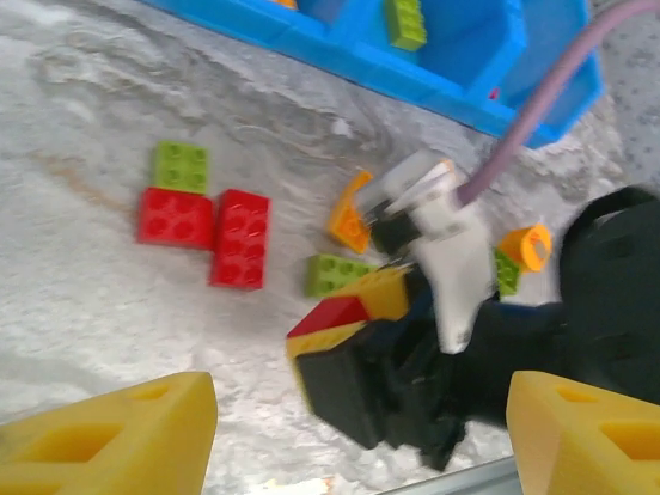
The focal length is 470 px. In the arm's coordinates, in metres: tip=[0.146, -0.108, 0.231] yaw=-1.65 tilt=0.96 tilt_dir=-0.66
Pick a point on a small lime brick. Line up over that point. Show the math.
Small lime brick: pixel (329, 273)
Spot straight below the gripper: (120, 379)
Offset right in the image ≈ 0.128 m
Offset up in the image ≈ 0.073 m
Image right, in the arm's axes = (cos(yaw), sin(yaw)) = (cos(-1.65), sin(-1.65)) = (-0.079, -0.997)
Image up, in the arm's axes = (-sin(yaw), cos(yaw)) = (0.997, -0.079)
Move = offset right · image right + offset up · image up = 0.128 · (-0.079, -0.997) + 0.073 · (0.997, -0.079) = (0.063, -0.133) m
New position = tip + move = (0.146, -0.108) + (0.063, -0.133) = (0.209, -0.241) m
Length of the move = √(0.063² + (-0.133)²) = 0.147 m
Lined up before the move (within 0.02 m)? 0.147 ≥ 0.02, so no
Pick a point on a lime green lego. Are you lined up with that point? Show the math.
Lime green lego: pixel (403, 16)
Spot straight below the gripper: (120, 379)
Offset right in the image ≈ 0.203 m
Offset up in the image ≈ 0.336 m
Image right, in the arm's axes = (cos(yaw), sin(yaw)) = (cos(-1.65), sin(-1.65)) = (-0.079, -0.997)
Image up, in the arm's axes = (-sin(yaw), cos(yaw)) = (0.997, -0.079)
Move = offset right · image right + offset up · image up = 0.203 · (-0.079, -0.997) + 0.336 · (0.997, -0.079) = (0.319, -0.229) m
New position = tip + move = (0.146, -0.108) + (0.319, -0.229) = (0.465, -0.337) m
Length of the move = √(0.319² + (-0.229)²) = 0.393 m
Lined up (within 0.02 m)? 0.393 ≥ 0.02, so no
